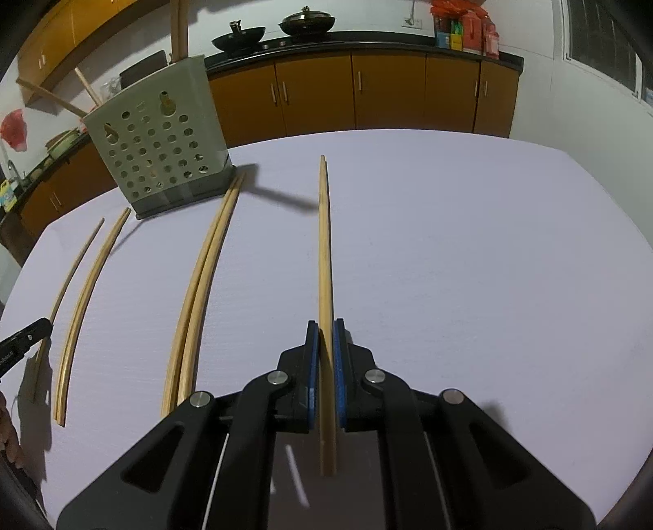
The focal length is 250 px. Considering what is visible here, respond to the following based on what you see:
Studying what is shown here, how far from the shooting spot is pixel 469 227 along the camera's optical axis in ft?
0.590

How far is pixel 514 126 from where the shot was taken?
1237mm

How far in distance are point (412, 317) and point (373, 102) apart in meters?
1.385

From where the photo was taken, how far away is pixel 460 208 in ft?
0.643

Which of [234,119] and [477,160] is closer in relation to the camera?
[477,160]

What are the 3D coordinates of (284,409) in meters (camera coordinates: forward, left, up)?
(0.066, 0.013, -0.044)

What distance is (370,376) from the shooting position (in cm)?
7.7

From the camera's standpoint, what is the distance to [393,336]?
0.427 feet

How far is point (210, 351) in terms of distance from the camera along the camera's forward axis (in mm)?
132

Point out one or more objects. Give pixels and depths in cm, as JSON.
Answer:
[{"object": "chopstick", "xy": [325, 245], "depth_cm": 17.1}]

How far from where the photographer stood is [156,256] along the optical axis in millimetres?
191

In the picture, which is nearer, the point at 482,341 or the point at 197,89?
the point at 482,341

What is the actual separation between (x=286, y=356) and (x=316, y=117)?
137.5cm

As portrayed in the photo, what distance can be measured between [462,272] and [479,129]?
5.742ft

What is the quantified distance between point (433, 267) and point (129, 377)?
222 mm

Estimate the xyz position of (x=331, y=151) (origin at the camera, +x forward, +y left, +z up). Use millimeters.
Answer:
(279, -6, 134)

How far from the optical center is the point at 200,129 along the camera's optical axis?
18.5 centimetres

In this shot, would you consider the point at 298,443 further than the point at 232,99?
No
